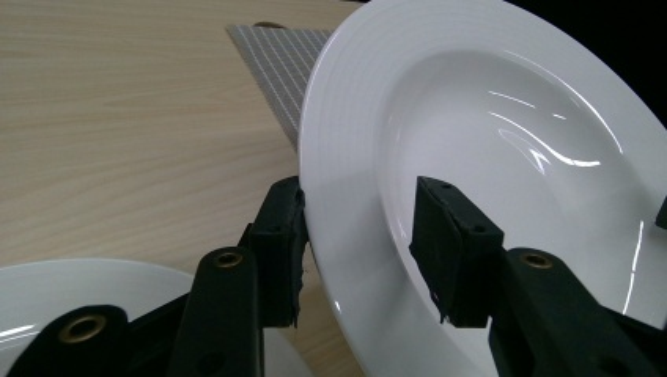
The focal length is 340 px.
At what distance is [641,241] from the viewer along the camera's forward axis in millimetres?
164

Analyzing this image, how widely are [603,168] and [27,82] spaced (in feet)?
1.18

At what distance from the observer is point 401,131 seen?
5.63 inches

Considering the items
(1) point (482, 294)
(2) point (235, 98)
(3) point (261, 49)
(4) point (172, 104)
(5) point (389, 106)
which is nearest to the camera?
(1) point (482, 294)

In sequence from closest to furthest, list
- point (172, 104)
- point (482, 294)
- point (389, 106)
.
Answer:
point (482, 294)
point (389, 106)
point (172, 104)

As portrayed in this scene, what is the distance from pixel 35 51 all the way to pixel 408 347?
32.0 centimetres

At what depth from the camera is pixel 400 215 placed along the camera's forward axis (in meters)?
0.13

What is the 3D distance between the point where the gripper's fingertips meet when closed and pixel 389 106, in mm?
39

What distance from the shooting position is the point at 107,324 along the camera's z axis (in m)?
0.06

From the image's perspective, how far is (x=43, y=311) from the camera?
12.9 centimetres

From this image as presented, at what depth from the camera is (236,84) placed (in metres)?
0.30

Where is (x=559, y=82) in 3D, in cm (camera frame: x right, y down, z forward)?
(11.7, -5.4, 17.4)

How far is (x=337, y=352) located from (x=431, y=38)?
0.17m

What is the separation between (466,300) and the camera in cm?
7.5

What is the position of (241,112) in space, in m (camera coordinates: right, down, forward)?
(-0.075, -0.063, 0.284)

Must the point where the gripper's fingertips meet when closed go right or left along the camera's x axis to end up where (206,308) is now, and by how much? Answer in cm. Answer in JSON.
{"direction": "left", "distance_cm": 3.1}

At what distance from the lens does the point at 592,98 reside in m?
0.18

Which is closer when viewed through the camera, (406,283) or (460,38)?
(406,283)

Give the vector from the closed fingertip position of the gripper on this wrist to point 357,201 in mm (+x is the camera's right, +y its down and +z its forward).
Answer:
(-3, -3, -16)

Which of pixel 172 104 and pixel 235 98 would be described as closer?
pixel 172 104

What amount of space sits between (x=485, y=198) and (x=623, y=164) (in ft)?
0.26

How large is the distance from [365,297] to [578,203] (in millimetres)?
150

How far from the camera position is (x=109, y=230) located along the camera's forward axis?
19.4 centimetres

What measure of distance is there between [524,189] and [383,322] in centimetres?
12.5

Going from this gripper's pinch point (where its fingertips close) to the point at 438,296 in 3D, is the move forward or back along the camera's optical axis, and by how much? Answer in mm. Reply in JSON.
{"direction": "back", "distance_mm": 29}

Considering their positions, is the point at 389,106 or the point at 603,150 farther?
the point at 603,150

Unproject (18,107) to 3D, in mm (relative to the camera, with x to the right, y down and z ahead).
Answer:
(-202, -52, 217)
